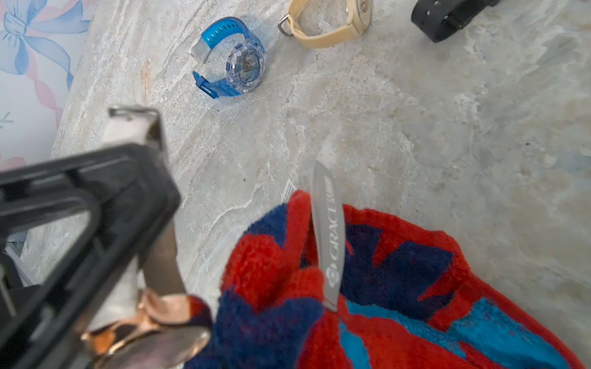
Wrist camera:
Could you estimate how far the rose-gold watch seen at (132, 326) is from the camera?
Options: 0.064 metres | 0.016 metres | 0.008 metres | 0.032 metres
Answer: 0.064 metres
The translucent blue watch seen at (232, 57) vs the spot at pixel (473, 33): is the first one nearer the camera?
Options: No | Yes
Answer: No
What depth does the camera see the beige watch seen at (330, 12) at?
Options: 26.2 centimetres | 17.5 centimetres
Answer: 26.2 centimetres
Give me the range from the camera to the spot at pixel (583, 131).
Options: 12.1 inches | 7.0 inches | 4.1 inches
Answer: 7.0 inches
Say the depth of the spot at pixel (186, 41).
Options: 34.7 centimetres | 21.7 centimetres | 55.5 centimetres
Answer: 34.7 centimetres
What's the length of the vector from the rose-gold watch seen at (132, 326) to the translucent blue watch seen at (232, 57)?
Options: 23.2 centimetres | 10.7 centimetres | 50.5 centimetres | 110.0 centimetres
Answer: 23.2 centimetres
